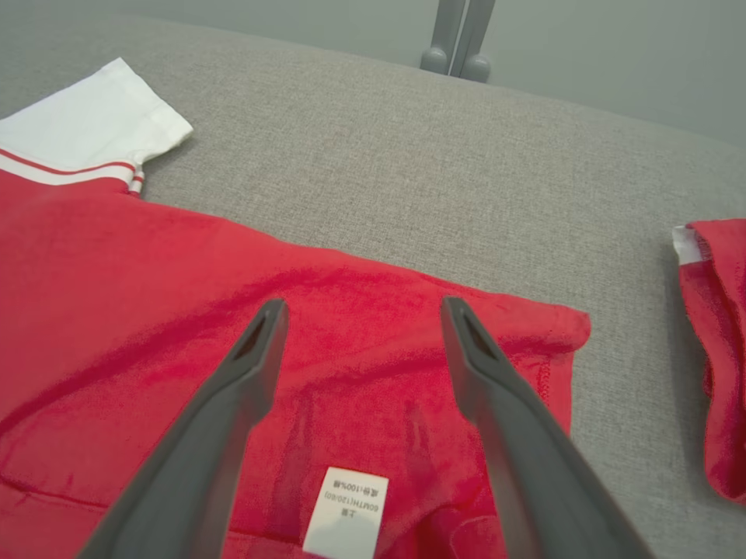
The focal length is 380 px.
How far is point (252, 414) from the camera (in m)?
0.081
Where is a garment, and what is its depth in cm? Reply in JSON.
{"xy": [162, 310], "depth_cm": 18.6}
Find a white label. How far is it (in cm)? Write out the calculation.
Location: (345, 512)
Endpoints: (314, 509), (380, 523)
Size in pixels = sqrt((380 - 314)**2 + (523 - 509)**2) = 67 px
Physical size ~ 2.5 cm
Distance from the camera = focal length * physical size / size in pixels = 380 * 2.5 / 67 = 14.2 cm
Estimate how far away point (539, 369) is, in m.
0.187
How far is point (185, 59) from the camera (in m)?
0.324
